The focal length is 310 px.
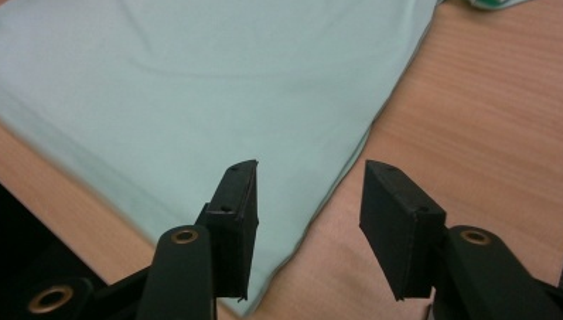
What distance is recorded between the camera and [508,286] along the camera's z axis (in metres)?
0.052

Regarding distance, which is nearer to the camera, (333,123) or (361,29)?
(333,123)

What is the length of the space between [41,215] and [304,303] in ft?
0.521

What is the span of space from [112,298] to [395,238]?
2.56 inches

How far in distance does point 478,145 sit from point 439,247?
0.406ft

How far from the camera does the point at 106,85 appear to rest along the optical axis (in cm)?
22.1

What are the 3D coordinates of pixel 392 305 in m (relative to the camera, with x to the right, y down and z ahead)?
(0.049, 0.064, 0.134)

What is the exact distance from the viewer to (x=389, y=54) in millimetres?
202

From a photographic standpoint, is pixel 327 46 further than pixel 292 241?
Yes

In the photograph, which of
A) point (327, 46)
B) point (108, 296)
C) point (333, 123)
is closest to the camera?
point (108, 296)

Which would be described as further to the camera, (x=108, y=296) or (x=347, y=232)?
(x=347, y=232)

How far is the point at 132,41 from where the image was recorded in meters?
0.241

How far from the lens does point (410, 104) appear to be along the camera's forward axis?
0.605 feet

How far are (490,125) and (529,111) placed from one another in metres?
0.024

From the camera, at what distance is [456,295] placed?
62mm

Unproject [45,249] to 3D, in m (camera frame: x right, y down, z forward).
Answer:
(-0.139, 0.053, 0.179)

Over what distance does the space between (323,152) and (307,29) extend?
0.103 m

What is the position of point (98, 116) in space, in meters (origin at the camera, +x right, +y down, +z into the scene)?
(-0.124, -0.029, 0.208)

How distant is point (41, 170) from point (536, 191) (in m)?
0.280

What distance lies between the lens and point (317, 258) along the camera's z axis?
14.9 centimetres

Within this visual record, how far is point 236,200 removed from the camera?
0.080 m

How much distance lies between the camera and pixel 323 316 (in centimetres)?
13.6

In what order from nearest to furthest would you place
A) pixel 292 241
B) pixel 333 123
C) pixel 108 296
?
pixel 108 296 → pixel 292 241 → pixel 333 123
